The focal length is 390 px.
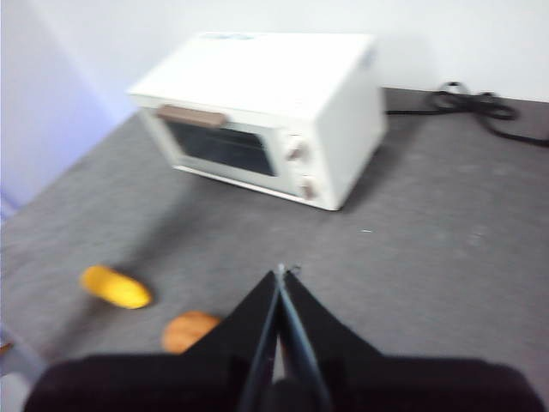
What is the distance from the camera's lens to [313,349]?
0.268 feet

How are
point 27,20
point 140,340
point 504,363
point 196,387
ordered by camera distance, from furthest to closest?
point 27,20
point 140,340
point 504,363
point 196,387

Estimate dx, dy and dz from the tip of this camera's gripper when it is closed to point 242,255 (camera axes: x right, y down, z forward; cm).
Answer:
(-6.2, 5.5, 48.2)

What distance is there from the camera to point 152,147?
2.928 feet

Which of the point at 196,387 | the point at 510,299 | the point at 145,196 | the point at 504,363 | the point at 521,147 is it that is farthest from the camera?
the point at 145,196

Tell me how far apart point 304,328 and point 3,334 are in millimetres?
733

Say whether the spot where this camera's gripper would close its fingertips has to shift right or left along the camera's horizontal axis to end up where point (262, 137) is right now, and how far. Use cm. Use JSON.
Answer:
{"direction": "left", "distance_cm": 2.6}

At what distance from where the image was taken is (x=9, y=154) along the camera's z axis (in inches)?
53.24

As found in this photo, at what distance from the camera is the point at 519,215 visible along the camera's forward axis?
544 millimetres

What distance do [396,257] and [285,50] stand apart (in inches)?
14.17

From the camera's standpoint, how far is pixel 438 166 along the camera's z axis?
2.103 feet

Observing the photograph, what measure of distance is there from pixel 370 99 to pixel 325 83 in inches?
4.63

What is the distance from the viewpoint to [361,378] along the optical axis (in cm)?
5.4

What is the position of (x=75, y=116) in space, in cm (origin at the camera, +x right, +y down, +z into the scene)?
(-78.3, -33.8, 148.1)

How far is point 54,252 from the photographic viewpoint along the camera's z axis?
28.64 inches

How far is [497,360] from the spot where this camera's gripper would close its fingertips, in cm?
40.7

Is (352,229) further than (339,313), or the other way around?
(352,229)

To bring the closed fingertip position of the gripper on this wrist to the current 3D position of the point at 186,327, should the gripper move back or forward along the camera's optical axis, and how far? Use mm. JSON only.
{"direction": "forward", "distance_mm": 358}

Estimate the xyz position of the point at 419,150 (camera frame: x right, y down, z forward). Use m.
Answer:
(0.242, -0.095, 0.678)

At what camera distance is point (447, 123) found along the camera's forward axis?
708mm

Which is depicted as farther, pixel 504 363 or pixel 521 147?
pixel 521 147

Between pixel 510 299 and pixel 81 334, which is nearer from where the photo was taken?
pixel 510 299

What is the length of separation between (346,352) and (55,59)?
1605mm

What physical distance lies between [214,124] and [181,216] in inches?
8.95

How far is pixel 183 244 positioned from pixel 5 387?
1.063ft

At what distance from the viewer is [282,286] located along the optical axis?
0.117 m

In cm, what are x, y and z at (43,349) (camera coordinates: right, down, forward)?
(-36.0, 22.0, 58.7)
